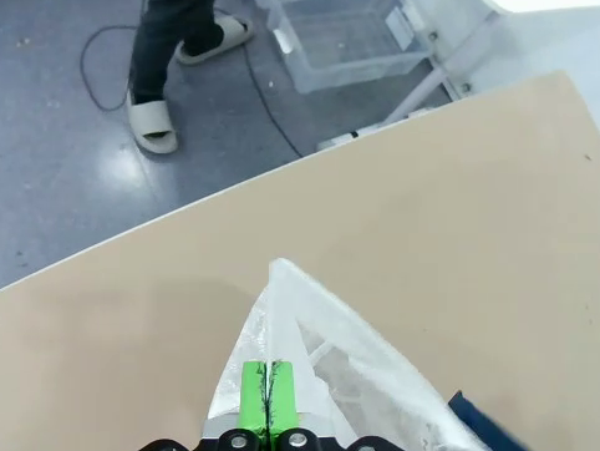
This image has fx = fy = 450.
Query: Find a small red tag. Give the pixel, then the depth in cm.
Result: I can't spot any small red tag.
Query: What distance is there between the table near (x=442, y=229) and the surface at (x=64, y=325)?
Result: It's about 38 cm.
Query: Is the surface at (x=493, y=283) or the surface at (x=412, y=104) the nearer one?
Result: The surface at (x=493, y=283) is closer.
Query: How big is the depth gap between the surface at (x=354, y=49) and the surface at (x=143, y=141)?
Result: Around 35 cm deeper.
